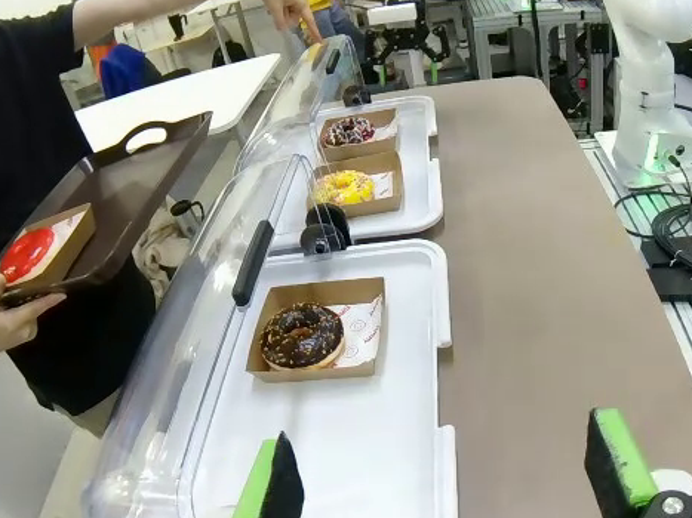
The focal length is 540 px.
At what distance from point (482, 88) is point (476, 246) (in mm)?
538

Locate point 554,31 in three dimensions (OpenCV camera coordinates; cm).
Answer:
(111.5, -125.6, 260.1)

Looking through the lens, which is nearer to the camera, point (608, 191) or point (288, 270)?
point (288, 270)

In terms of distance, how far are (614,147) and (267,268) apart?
0.787m

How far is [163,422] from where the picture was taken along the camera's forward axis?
326 millimetres

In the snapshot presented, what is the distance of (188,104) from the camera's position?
151.0 cm

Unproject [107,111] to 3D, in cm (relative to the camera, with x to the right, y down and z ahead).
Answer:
(-84.1, -51.7, 171.7)

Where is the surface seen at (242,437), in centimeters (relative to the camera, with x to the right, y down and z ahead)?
(-10.7, 17.9, 51.7)

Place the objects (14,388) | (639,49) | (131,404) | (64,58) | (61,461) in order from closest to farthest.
1. (131,404)
2. (64,58)
3. (639,49)
4. (61,461)
5. (14,388)

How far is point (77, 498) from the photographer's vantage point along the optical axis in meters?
1.492

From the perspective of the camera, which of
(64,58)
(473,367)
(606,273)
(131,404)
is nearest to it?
(131,404)

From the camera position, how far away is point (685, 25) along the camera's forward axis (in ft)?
2.358

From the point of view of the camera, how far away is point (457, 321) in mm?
582

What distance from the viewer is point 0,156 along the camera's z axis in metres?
0.591

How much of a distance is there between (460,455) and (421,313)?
0.181 metres

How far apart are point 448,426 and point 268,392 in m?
0.202

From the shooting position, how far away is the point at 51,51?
2.178ft

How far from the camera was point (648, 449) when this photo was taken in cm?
40.6

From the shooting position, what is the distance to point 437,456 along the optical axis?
43.2 cm

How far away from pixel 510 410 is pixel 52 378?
667mm

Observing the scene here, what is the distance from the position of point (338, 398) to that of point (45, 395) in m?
0.566

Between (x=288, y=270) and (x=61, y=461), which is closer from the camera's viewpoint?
(x=288, y=270)

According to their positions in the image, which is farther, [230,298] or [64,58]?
[64,58]
